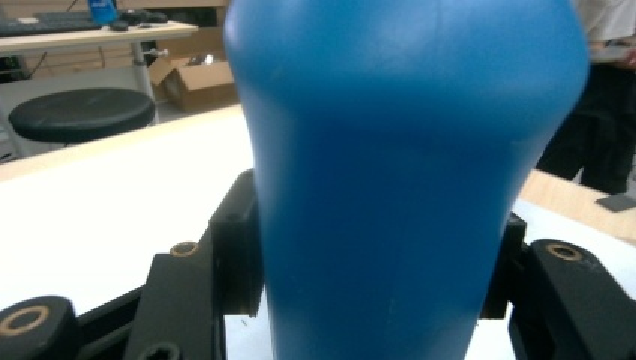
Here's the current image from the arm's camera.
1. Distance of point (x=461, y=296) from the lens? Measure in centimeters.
Depth: 6.4 centimeters.
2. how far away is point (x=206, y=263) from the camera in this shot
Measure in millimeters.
Estimated at 67 millimeters.
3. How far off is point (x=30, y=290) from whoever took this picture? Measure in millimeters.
That's 205 millimeters.
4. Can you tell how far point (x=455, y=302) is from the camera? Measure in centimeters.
Roughly 6.4 centimeters.
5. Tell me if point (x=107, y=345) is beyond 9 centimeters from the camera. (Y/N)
N.
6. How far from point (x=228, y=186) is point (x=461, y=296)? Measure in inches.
Around 10.9 inches.
